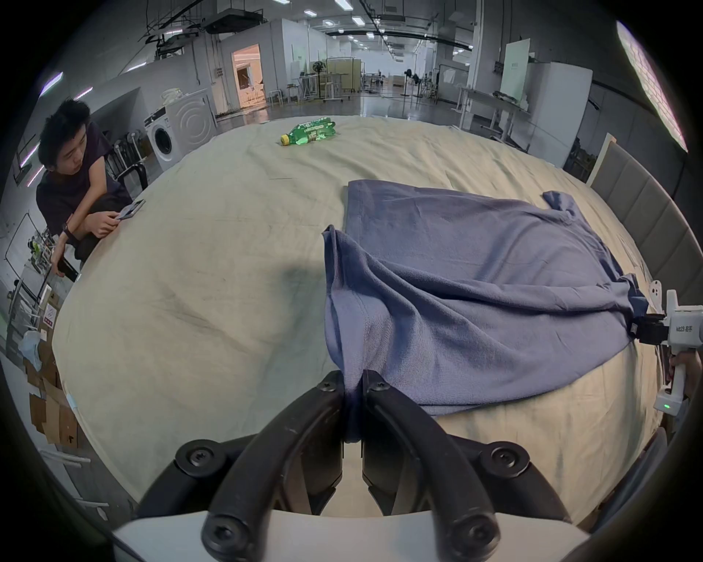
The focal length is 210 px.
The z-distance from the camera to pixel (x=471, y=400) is 0.130 m.
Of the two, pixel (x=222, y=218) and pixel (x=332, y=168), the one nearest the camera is pixel (x=222, y=218).
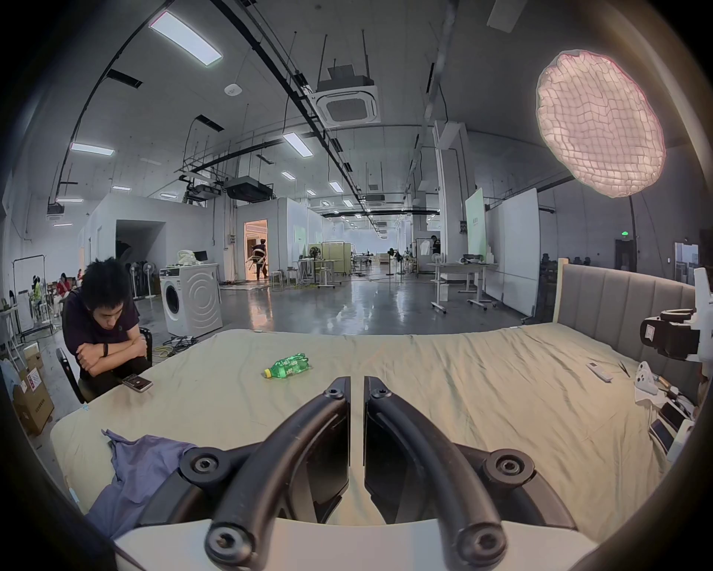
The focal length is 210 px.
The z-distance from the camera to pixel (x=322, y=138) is 3.979 m.
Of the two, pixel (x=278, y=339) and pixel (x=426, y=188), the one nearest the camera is pixel (x=278, y=339).
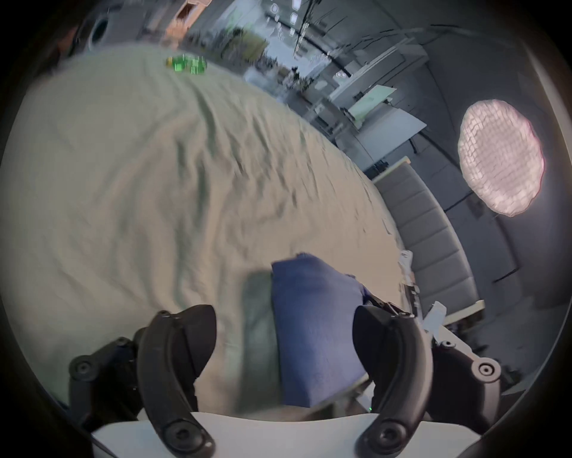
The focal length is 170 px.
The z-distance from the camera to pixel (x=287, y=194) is 0.306 m.
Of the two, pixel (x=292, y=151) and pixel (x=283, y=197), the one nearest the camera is pixel (x=283, y=197).
